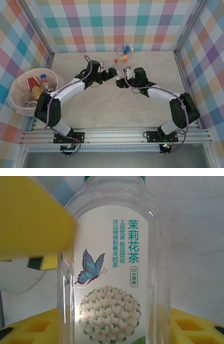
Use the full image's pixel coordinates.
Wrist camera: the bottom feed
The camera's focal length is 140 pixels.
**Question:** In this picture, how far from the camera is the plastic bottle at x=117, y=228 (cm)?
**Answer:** 6.1 cm

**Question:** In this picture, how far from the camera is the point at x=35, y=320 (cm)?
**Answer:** 7.0 cm

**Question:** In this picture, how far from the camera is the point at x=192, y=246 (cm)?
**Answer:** 24.7 cm

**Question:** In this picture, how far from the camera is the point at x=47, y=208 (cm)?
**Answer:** 4.7 cm

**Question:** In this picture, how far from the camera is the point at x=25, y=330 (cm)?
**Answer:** 6.4 cm

